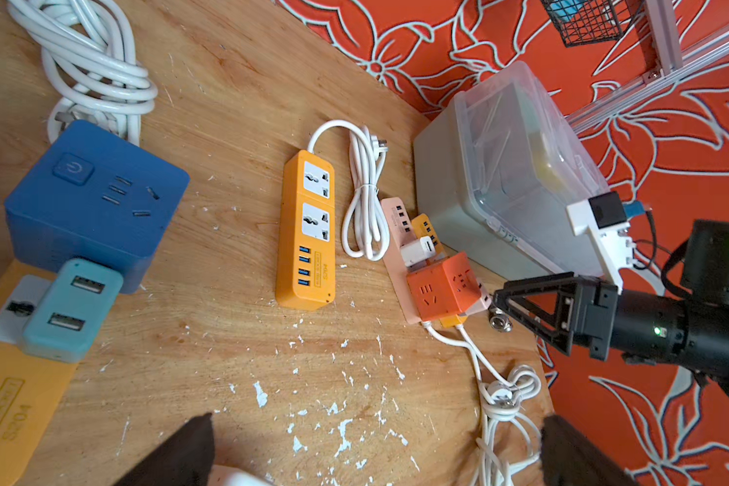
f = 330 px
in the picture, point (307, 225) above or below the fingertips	above
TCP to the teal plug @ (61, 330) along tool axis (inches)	2.2
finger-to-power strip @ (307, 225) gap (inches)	10.1
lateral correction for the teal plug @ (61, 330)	left
